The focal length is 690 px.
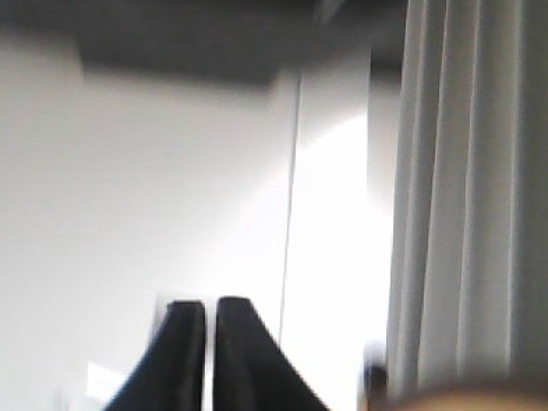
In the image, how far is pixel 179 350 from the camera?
0.084 meters

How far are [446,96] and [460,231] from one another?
1.030 ft

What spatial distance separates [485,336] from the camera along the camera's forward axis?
1406 millimetres

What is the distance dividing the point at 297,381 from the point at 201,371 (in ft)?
0.041

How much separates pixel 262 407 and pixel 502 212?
4.510 feet

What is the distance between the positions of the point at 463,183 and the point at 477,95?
0.615 ft

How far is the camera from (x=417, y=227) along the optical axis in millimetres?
1670

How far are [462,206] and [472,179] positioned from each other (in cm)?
6.9

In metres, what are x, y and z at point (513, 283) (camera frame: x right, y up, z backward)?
(0.432, -0.141, -1.321)

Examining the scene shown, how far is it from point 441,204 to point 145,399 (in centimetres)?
156.8

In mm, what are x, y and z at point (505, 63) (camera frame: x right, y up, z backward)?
(459, 286, -1430)

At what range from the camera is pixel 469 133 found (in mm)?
1518

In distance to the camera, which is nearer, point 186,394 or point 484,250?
point 186,394

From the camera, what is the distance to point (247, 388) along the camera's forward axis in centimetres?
8.7

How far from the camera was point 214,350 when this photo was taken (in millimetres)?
103

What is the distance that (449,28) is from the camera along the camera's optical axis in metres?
1.597

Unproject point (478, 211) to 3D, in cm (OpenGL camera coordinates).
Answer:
(41.3, -1.0, -145.9)

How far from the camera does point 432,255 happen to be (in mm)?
1597

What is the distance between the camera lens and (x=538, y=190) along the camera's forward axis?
1309 millimetres
